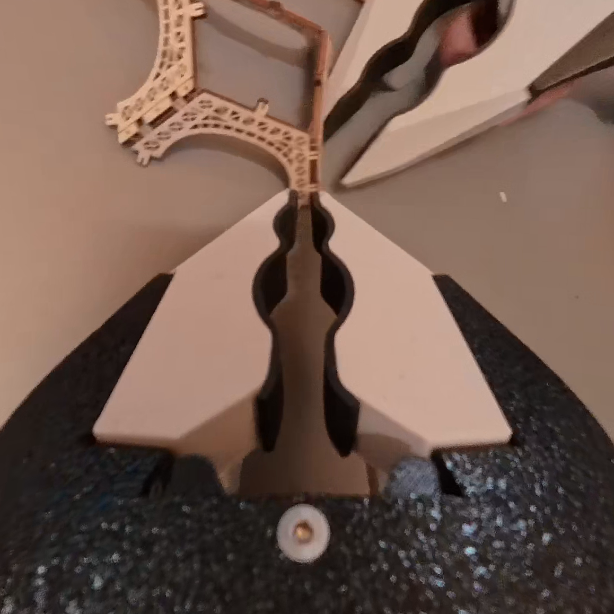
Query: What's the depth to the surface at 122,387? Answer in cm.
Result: 7.4
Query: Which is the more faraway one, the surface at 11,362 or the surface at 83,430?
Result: surface at 11,362
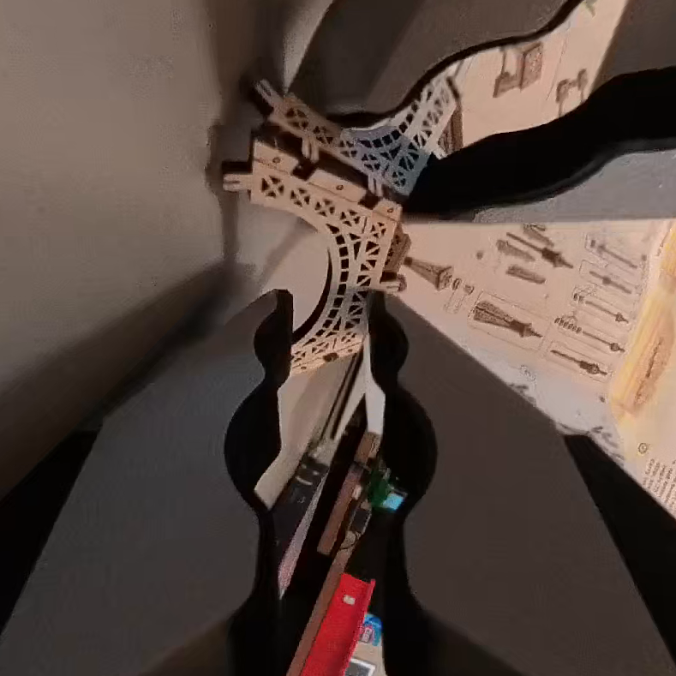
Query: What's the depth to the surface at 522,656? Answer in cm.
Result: 6.5
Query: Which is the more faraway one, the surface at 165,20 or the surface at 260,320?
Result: surface at 260,320
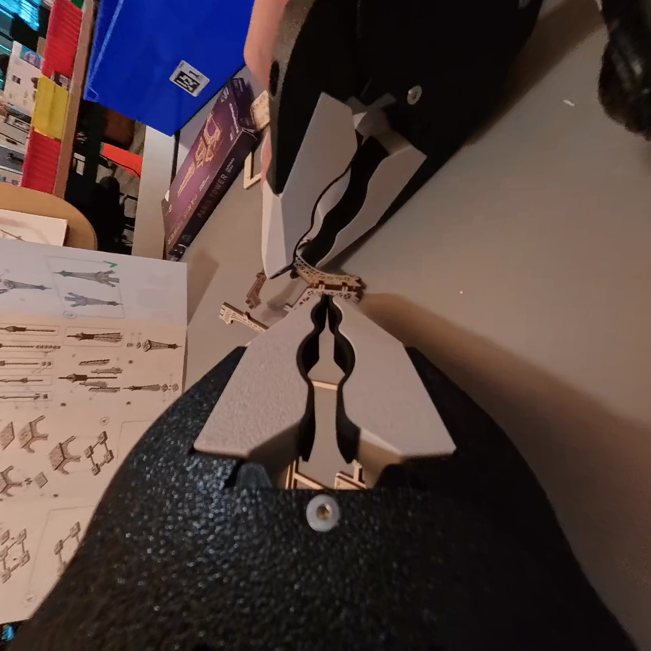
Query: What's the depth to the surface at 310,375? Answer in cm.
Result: 18.2
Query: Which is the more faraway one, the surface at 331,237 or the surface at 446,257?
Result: surface at 331,237
